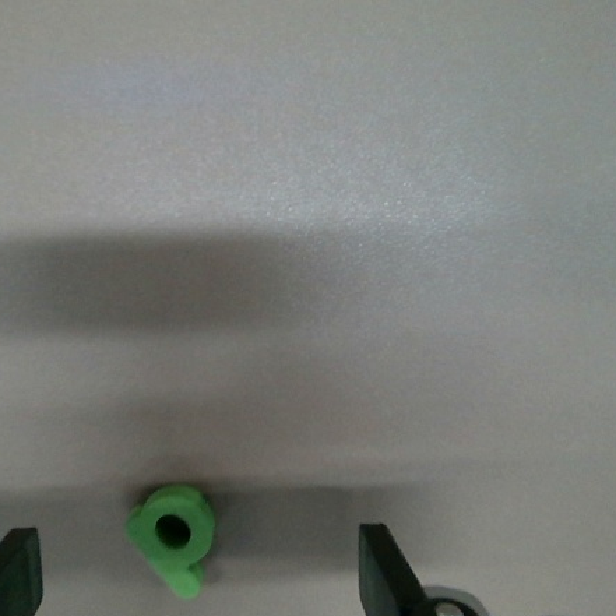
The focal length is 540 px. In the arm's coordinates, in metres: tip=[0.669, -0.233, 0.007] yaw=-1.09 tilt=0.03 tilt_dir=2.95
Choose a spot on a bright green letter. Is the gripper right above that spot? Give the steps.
Bright green letter: at (171, 535)
Going straight down, the gripper lands at: (200, 534)
Gap right in the picture ≈ -0.009 m
Gap up in the picture ≈ -0.003 m
Picture right, in the arm's axes = (cos(yaw), sin(yaw)) = (cos(-1.09), sin(-1.09)) = (0.462, -0.887)
Picture up, in the arm's axes = (-sin(yaw), cos(yaw)) = (0.887, 0.462)
Move = gap right × picture right + gap up × picture up = -0.009 × (0.462, -0.887) + (-0.003) × (0.887, 0.462) = (-0.007, 0.007) m
Goal = tip + move = (0.669, -0.233) + (-0.007, 0.007) = (0.662, -0.226) m
Distance to move = √((-0.007)² + 0.007²) = 0.010 m
Lined up (within 0.02 m)? 0.010 < 0.02, so yes
